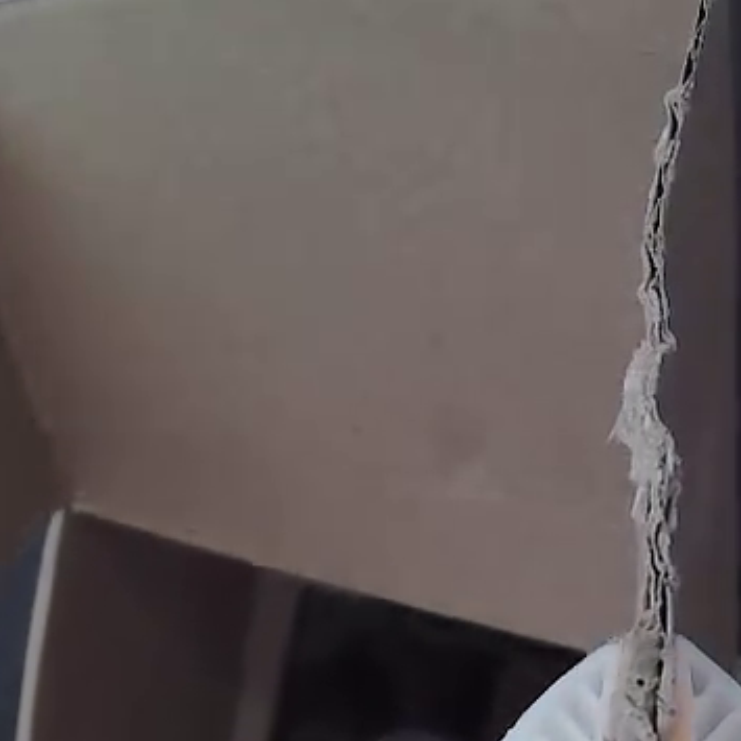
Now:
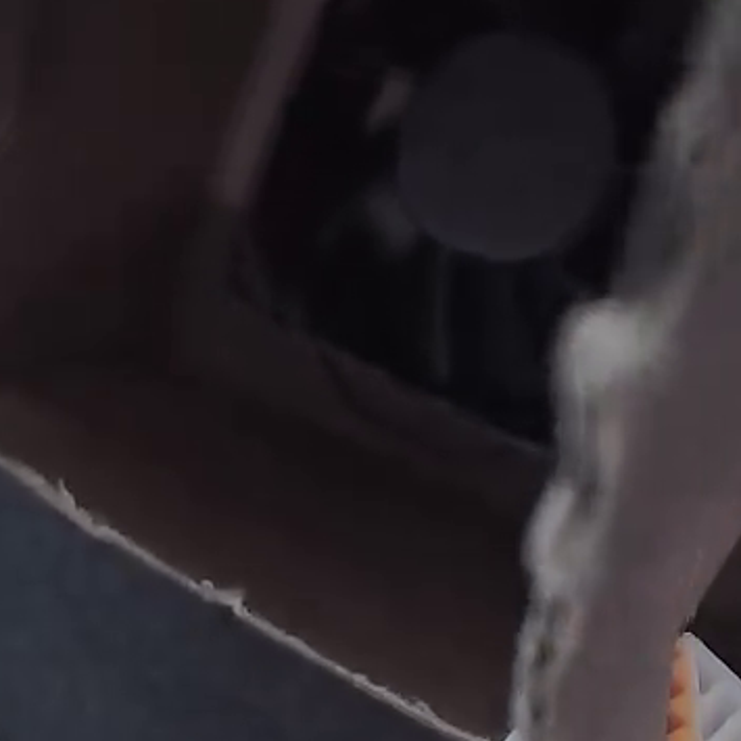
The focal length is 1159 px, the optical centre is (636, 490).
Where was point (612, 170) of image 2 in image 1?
out of view
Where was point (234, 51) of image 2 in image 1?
[218, 703]
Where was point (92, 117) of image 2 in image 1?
out of view
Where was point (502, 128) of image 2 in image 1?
out of view
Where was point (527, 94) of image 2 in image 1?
out of view
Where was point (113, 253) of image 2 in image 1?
out of view
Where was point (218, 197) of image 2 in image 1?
out of view
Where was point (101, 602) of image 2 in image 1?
out of view
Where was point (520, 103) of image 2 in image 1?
out of view
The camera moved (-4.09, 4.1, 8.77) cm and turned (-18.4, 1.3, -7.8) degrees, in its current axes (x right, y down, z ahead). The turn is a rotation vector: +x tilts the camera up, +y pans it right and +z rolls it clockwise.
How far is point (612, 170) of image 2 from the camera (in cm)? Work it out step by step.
Same point in image 1: out of view, so can't triangulate
Depth ≈ 18.4 cm
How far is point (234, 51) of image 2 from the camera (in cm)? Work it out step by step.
Same point in image 1: (218, 703)
Lens distortion: too large to triangulate
Depth ≈ 22.1 cm
